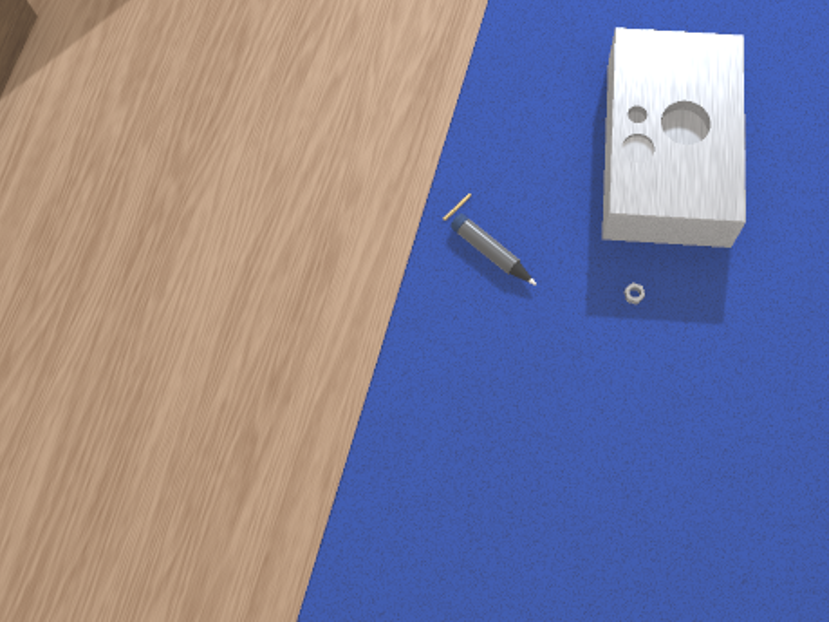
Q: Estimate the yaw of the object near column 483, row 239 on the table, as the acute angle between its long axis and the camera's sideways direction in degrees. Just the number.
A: 42
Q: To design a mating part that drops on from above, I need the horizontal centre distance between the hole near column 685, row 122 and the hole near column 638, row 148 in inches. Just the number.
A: 2
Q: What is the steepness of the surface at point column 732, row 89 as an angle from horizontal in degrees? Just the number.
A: 0
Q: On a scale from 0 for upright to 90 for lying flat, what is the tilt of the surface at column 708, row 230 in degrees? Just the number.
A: 0
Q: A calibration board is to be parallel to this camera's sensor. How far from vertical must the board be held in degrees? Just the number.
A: 71
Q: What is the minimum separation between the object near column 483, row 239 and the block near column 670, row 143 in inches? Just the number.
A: 3
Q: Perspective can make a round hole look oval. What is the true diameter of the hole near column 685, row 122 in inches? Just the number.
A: 2
